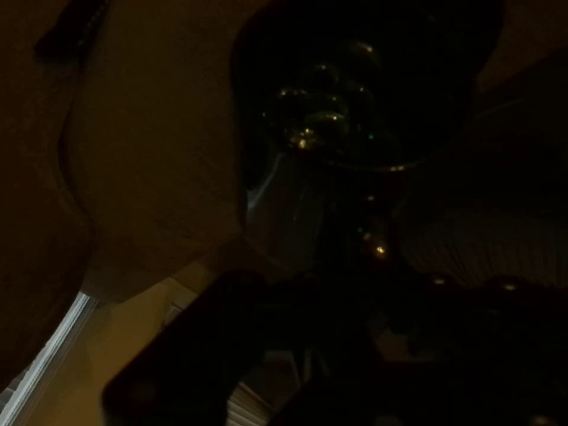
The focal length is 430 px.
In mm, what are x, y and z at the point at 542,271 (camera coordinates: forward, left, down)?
(547, -323, 73)

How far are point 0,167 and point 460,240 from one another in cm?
55.2

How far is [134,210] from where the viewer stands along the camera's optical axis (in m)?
0.50

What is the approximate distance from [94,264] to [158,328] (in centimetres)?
46.7

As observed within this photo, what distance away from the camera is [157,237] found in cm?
53.0

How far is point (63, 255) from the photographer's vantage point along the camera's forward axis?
0.51 m

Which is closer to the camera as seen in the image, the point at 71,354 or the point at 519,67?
the point at 519,67

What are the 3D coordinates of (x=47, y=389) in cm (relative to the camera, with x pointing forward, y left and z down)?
(80.2, 44.1, 32.8)

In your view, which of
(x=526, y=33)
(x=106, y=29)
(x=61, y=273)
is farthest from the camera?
(x=61, y=273)

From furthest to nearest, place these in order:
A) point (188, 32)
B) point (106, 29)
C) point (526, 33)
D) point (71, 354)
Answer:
point (71, 354) > point (106, 29) > point (188, 32) > point (526, 33)

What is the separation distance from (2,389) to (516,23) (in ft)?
1.99

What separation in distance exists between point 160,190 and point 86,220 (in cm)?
13.5

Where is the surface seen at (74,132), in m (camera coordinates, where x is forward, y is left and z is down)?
(0.483, 0.234, -0.090)

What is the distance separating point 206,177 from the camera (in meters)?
0.42

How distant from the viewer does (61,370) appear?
831 millimetres

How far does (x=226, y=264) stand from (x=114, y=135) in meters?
0.76

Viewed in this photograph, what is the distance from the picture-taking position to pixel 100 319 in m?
0.91

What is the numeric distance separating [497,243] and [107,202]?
48.4cm

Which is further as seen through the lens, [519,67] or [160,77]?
[160,77]

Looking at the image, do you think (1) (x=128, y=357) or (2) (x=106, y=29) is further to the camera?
(1) (x=128, y=357)

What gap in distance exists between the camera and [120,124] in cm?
42.7

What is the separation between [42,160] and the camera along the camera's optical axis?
1.553ft

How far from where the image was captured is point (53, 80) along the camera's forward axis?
1.523ft
